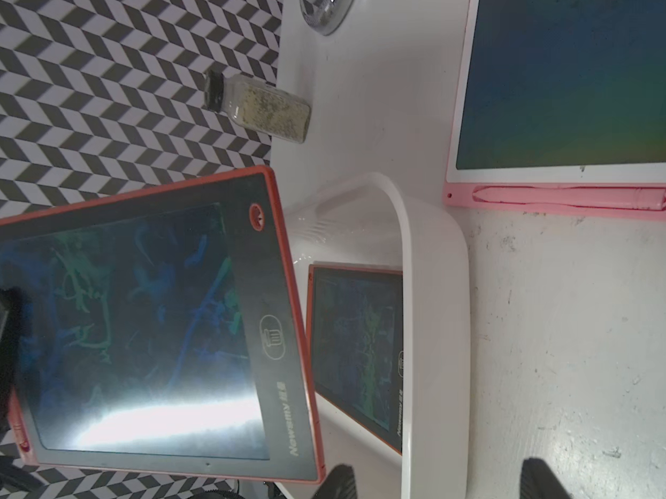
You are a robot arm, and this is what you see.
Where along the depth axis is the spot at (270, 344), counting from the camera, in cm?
around 19.4cm
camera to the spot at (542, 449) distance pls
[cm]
around 18.0cm
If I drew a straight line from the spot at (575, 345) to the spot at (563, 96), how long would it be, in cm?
around 13.1cm
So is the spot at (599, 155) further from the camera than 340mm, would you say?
no
